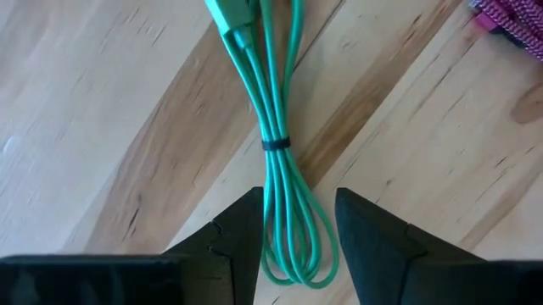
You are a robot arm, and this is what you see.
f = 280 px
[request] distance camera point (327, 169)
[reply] 141 millimeters
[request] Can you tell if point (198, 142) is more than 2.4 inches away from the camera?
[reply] yes
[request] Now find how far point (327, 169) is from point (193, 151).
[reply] 68 millimeters
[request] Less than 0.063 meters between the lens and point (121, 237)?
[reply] no
